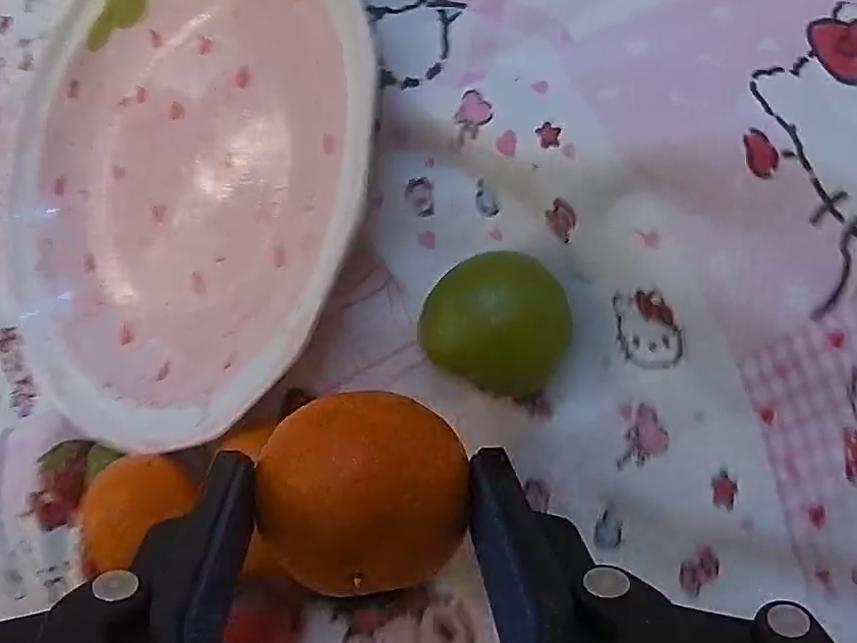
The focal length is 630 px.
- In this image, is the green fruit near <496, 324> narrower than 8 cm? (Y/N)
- Y.
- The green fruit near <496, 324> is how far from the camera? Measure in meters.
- 0.126 m.
